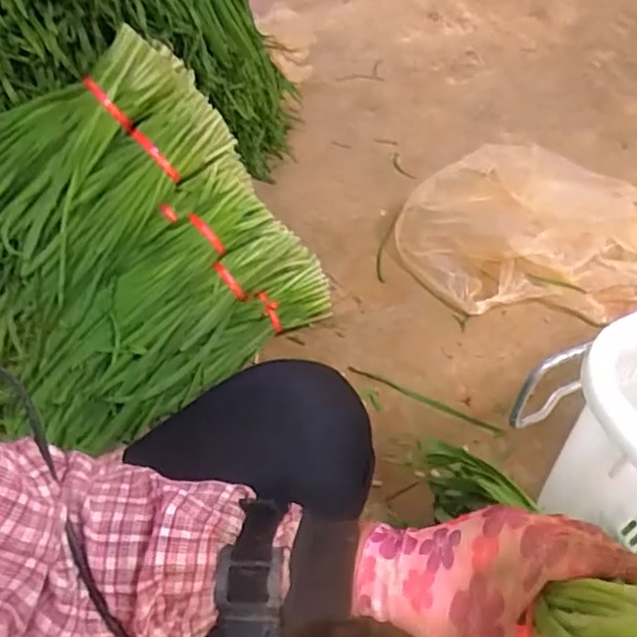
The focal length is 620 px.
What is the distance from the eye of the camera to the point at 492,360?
97.4 centimetres

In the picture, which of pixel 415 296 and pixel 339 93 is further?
pixel 339 93

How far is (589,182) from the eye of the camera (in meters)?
1.157

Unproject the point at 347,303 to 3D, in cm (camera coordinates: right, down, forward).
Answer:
(5.1, -2.5, 104.3)

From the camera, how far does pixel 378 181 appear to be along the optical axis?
4.131 ft

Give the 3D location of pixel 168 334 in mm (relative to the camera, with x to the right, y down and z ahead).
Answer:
(-203, 24, 865)

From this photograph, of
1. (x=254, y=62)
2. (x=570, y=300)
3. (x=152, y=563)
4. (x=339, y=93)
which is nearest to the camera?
(x=152, y=563)

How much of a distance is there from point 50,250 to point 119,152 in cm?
16.3

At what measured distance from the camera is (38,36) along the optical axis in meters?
0.879

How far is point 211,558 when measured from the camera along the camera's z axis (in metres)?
0.338

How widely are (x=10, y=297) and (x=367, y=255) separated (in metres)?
0.569

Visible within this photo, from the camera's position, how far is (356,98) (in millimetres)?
1428

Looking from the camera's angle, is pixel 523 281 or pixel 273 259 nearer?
pixel 273 259

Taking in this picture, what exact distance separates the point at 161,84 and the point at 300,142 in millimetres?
473

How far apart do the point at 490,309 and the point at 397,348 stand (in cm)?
17.6

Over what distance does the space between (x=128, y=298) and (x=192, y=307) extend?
3.31 inches

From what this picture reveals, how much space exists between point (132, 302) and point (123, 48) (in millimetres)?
340

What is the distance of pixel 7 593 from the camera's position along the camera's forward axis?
313 millimetres

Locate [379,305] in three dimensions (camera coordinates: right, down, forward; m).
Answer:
(0.105, -0.022, 1.050)

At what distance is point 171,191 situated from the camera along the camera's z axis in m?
0.947

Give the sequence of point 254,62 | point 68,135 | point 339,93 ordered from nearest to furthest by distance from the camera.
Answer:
point 68,135, point 254,62, point 339,93

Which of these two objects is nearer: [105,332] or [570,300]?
[105,332]

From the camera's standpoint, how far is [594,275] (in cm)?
103.1
